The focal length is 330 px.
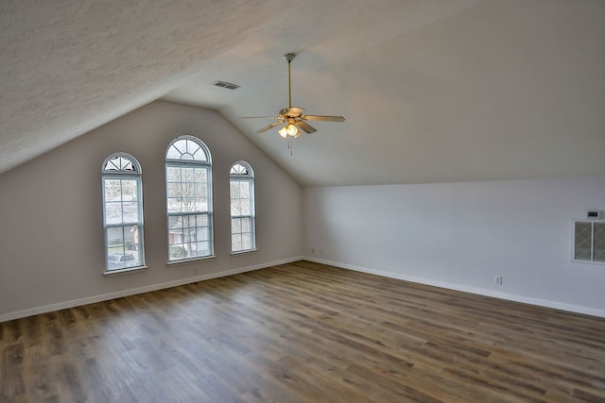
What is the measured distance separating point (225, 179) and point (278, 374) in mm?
4429

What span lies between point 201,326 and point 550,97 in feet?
15.8

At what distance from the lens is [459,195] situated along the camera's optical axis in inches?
218

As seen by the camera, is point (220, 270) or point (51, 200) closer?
point (51, 200)

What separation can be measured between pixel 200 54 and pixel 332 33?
1.49 meters

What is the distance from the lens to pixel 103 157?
522 centimetres

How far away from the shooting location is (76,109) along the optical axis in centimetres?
263

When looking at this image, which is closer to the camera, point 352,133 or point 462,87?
point 462,87

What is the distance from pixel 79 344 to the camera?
147 inches

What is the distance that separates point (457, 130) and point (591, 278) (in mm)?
2626

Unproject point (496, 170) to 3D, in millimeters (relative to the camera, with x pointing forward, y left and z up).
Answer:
(4863, -2873, 461)

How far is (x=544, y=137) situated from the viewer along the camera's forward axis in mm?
3969

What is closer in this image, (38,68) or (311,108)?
(38,68)

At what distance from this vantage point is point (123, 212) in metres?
5.49

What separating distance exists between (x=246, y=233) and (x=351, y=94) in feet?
12.9

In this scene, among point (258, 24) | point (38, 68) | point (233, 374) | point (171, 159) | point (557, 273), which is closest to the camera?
point (38, 68)

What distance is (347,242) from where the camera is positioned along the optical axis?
7.31 meters

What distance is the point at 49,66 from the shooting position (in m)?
1.40

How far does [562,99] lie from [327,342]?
11.9 feet

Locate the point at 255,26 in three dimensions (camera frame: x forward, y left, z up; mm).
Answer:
(2570, 366, 1367)

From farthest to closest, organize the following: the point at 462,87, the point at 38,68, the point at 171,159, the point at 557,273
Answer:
the point at 171,159 → the point at 557,273 → the point at 462,87 → the point at 38,68

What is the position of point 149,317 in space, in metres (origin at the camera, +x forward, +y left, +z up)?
(4.51, 2.09, -1.59)

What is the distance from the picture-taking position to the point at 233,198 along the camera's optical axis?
7039 millimetres
